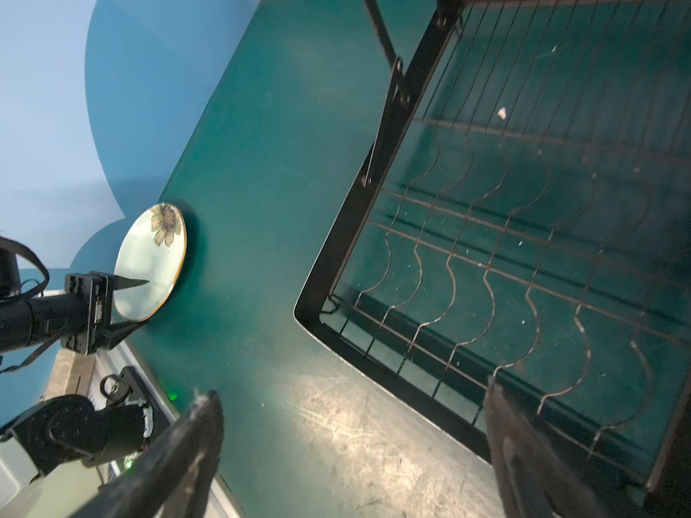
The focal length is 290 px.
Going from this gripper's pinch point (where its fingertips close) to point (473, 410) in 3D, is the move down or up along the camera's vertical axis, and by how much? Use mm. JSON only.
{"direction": "down", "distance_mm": 83}

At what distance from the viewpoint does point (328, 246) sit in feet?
0.975

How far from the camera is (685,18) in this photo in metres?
0.245

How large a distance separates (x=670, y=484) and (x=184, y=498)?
283mm

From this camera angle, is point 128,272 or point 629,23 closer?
point 629,23

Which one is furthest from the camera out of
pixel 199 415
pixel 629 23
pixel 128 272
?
pixel 128 272

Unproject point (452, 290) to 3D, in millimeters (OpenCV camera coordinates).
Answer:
(109, 29, 297)

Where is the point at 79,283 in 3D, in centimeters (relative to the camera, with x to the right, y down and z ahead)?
(-37.1, 3.1, 41.0)

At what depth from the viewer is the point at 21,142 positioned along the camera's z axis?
17.65 inches

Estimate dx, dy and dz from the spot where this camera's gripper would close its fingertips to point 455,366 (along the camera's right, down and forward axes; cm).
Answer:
(10.6, 5.1, 18.6)

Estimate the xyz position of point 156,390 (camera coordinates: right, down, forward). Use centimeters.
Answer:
(-29.2, 18.8, 46.6)

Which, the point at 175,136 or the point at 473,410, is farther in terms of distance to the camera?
the point at 175,136

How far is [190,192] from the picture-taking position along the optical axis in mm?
543

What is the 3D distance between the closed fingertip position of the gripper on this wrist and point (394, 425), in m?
0.237

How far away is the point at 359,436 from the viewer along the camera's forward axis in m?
0.315

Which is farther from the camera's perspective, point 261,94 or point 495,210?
point 261,94

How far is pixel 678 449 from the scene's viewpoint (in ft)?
0.642

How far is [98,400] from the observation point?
52.2cm

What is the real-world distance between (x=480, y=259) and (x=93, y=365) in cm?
67.9

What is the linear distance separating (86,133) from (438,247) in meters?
0.617

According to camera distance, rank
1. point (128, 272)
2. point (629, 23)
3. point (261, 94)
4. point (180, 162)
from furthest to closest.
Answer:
point (180, 162) → point (128, 272) → point (261, 94) → point (629, 23)

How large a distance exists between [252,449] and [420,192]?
352 millimetres

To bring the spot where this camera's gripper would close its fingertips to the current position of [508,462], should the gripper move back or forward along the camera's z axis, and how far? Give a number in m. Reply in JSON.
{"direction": "back", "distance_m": 0.017}

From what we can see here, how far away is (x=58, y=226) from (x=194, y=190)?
24.7 cm

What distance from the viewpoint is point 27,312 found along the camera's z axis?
13.80 inches

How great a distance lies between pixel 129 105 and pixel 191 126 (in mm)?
108

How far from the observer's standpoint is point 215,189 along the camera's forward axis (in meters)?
0.510
